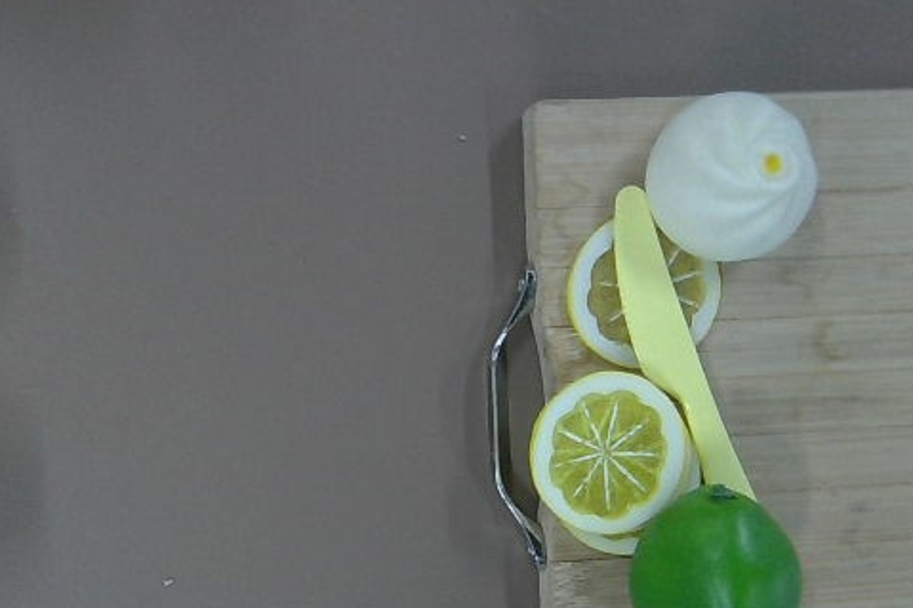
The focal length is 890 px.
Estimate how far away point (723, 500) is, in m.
0.303
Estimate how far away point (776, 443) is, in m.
0.345
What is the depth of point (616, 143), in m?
0.335
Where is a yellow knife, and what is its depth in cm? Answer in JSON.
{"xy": [658, 326], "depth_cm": 32.9}
